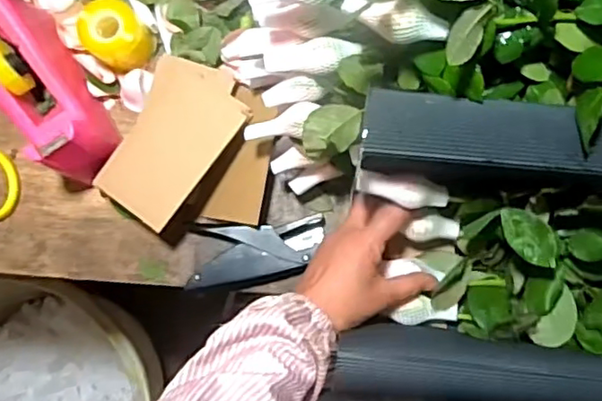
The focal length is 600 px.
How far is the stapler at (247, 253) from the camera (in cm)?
59.8
